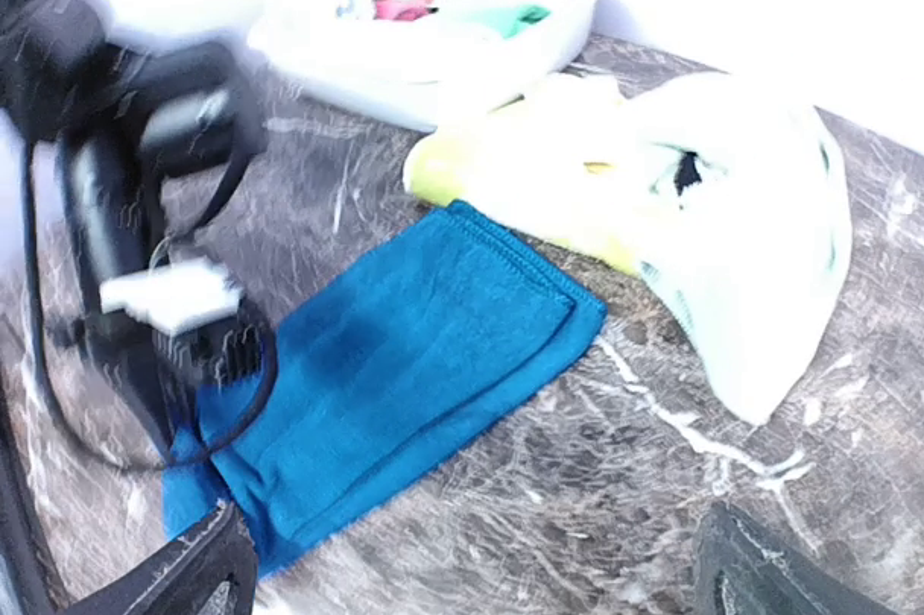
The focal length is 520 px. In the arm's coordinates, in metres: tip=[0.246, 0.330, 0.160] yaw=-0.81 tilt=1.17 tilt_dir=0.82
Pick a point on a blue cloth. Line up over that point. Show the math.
Blue cloth: at (444, 328)
Where the gripper would land: (519, 603)
Offset right in the image ≈ -0.036 m
Offset up in the image ≈ 0.152 m
Image right, in the arm's axes = (cos(yaw), sin(yaw)) = (cos(-0.81), sin(-0.81)) = (0.689, -0.724)
Image up, in the arm's axes = (-sin(yaw), cos(yaw)) = (0.724, 0.689)
Move = offset right × image right + offset up × image up = -0.036 × (0.689, -0.724) + 0.152 × (0.724, 0.689) = (0.085, 0.131) m
Goal = tip + move = (0.246, 0.330) + (0.085, 0.131) = (0.331, 0.461) m
Length of the move = √(0.085² + 0.131²) = 0.156 m
Lined up before moving (within 0.02 m)? 0.156 ≥ 0.02, so no
